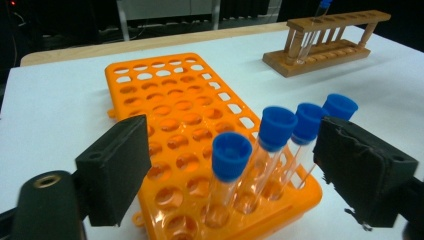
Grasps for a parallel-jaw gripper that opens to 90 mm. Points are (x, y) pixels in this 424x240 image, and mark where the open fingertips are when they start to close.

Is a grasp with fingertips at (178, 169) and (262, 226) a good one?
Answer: Yes

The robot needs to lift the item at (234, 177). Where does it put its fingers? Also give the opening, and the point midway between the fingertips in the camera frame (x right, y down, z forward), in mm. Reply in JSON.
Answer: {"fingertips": [[175, 157], [277, 230]], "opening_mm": 60, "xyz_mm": [4, 34, 105]}

